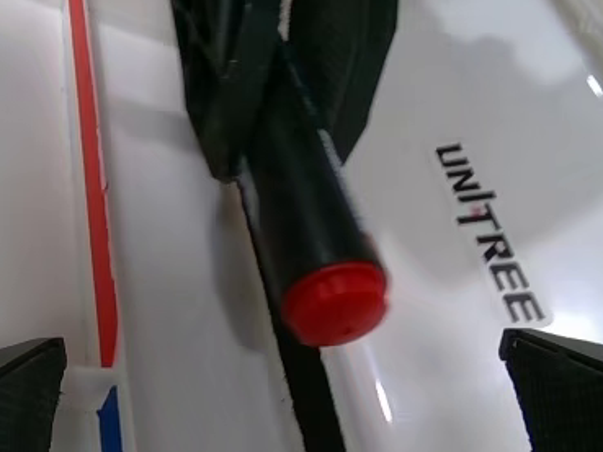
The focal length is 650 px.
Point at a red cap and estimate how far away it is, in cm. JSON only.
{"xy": [337, 302], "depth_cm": 9.8}
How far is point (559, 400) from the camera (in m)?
0.085
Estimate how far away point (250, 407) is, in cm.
14.3
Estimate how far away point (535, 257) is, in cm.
17.1
